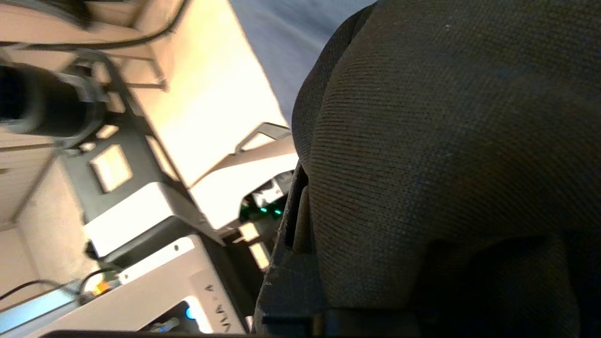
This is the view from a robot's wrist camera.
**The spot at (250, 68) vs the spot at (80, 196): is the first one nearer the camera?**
no

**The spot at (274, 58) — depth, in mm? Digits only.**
274

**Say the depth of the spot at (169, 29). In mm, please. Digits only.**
1406

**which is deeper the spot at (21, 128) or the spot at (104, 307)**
spot at (21, 128)

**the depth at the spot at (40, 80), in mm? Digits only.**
378

